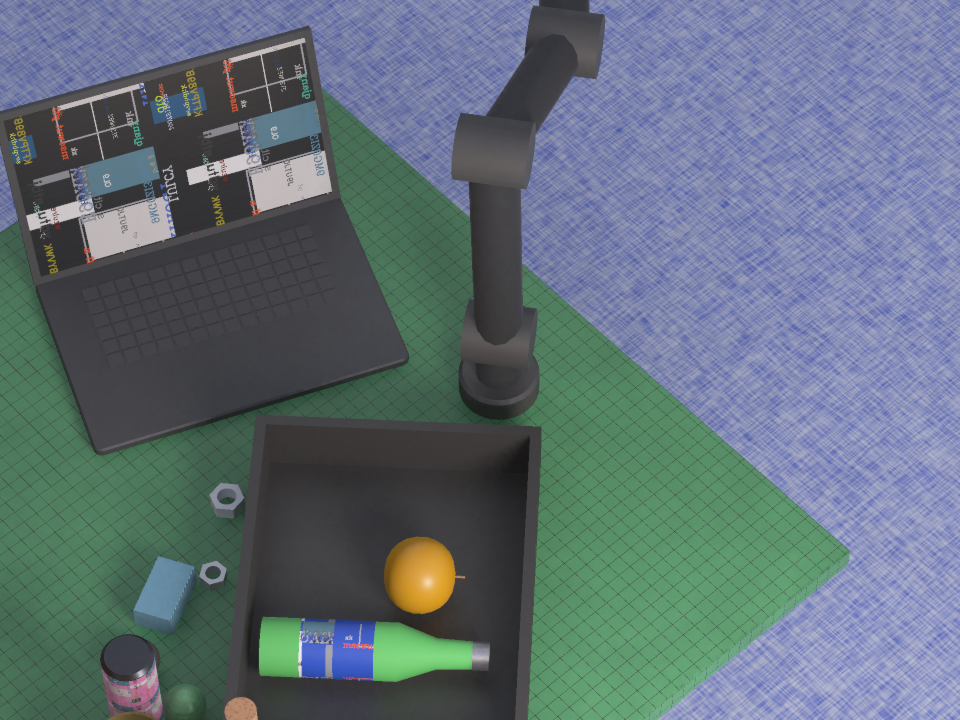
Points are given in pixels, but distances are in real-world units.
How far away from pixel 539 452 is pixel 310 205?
457 mm

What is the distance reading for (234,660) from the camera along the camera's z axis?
11.029 feet

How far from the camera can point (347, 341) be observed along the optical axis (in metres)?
3.667

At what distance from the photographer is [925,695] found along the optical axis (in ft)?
13.667

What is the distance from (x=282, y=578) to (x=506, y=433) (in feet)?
0.912

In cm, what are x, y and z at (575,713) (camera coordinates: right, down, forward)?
(9.7, 35.8, 341.1)

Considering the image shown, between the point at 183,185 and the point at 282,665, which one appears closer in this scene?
the point at 282,665

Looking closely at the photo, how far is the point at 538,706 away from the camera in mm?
3416

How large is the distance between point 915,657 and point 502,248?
1.093 m

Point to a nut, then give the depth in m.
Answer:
(213, 582), 3.487 m

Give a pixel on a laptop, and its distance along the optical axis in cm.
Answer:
[195, 242], 374.6 cm

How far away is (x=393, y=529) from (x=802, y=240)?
3.990ft

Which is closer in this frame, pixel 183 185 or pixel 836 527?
pixel 183 185

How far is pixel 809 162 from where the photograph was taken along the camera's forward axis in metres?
4.656

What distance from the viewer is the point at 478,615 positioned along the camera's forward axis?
347.5 centimetres

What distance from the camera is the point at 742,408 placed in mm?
4417

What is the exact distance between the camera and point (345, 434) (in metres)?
3.535

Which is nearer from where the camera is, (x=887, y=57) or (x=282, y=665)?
(x=282, y=665)

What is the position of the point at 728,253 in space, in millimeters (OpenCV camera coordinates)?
(337, -144, 4565)
